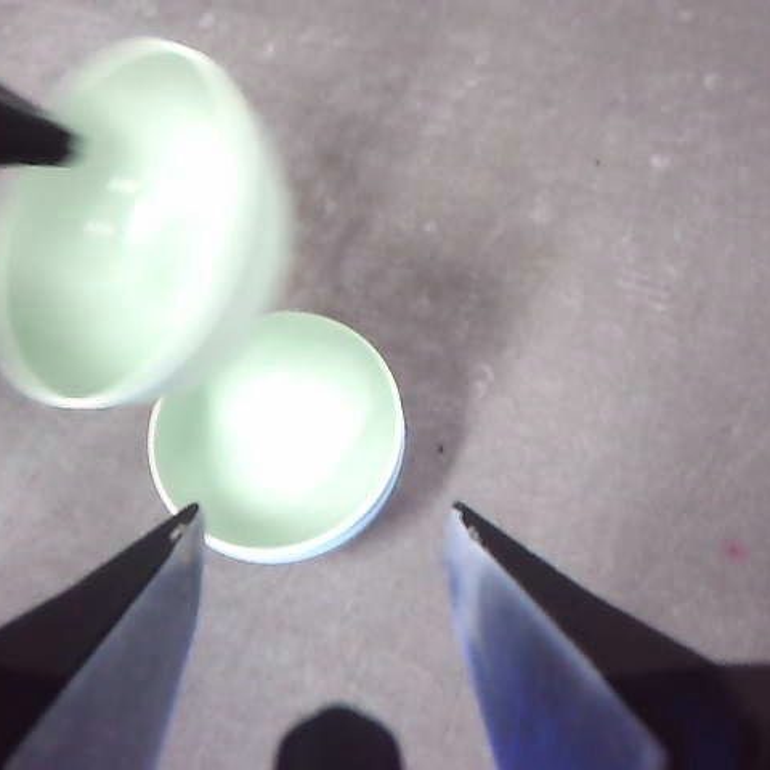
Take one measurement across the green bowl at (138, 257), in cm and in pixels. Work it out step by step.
Physical size ≈ 12.8 cm
Edge pixels: (16, 174), (267, 304)
Size in pixels = √((267 - 16)² + (304 - 174)²) = 283 px
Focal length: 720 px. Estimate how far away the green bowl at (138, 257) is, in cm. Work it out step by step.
Depth = focal length · physical size / size in pixels = 720 · 12.8 / 283 = 32.6 cm
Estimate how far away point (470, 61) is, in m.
0.57
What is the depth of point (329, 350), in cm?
41.9
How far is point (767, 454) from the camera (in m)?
0.39
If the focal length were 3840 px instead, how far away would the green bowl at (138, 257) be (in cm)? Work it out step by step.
Depth = focal length · physical size / size in pixels = 3840 · 12.8 / 283 = 173.7 cm
